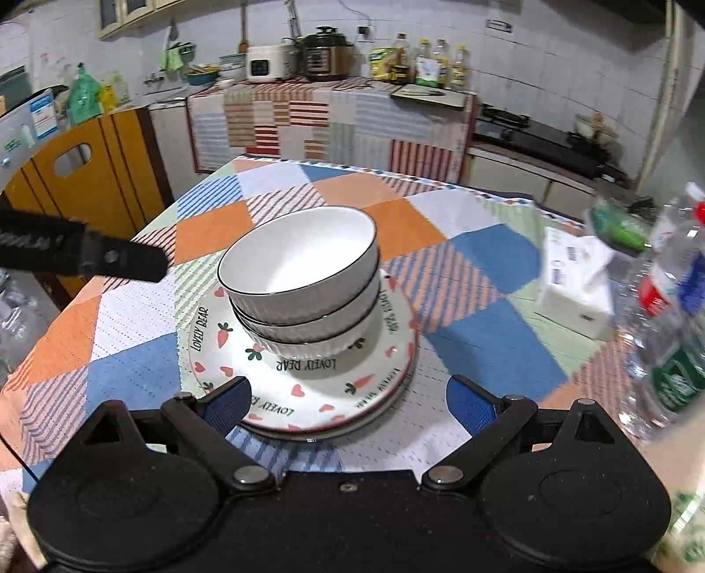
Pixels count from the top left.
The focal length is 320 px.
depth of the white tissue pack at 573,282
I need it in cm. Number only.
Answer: 31.7
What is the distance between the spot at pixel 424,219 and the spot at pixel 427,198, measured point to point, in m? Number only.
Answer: 0.069
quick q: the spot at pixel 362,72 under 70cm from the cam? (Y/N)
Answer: N
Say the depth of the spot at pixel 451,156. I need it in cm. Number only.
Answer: 114.4
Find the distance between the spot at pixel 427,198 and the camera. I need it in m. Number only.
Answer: 0.528
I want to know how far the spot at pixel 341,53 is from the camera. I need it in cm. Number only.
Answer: 119.6
